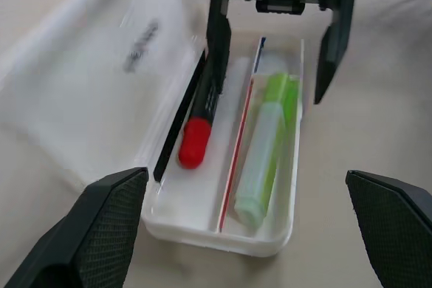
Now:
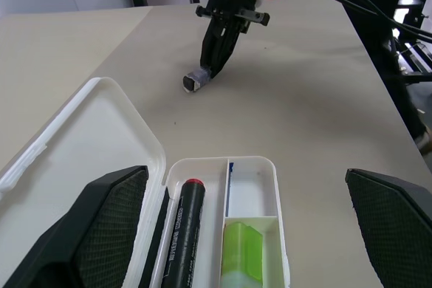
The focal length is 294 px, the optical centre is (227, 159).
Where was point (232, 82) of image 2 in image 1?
out of view
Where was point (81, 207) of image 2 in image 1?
on the gripper
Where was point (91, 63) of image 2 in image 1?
out of view
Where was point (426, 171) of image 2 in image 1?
out of view
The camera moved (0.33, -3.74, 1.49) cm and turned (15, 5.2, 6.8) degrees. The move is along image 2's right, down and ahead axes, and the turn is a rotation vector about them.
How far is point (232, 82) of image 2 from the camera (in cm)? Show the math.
Same point in image 1: out of view, so can't triangulate
Depth ≈ 36.9 cm
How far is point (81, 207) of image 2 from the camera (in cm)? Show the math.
Same point in image 1: it moves with the camera, so can't triangulate
Depth ≈ 6.9 cm
